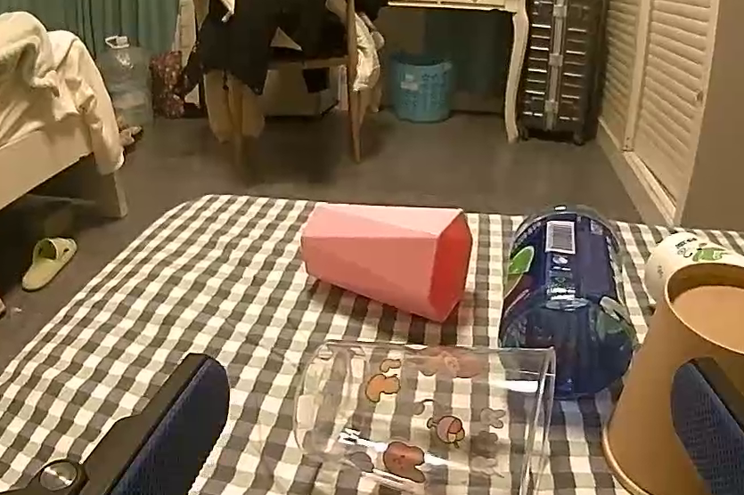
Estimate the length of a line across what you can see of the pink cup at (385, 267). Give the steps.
Real size ≈ 6.0 cm
Edges: (384, 304), (388, 205)
Apparent size = √((388 − 384)² + (304 − 205)²) = 99 px
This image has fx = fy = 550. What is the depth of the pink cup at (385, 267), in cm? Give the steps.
Distance from the camera = focal length × real size ÷ apparent size = 550 × 6.0 ÷ 99 = 33.3 cm
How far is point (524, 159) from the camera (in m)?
2.22
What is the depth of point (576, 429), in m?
0.25
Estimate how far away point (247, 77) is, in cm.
169.9
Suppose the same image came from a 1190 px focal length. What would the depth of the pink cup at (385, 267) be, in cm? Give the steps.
Distance from the camera = focal length × real size ÷ apparent size = 1190 × 6.0 ÷ 99 = 72.1 cm
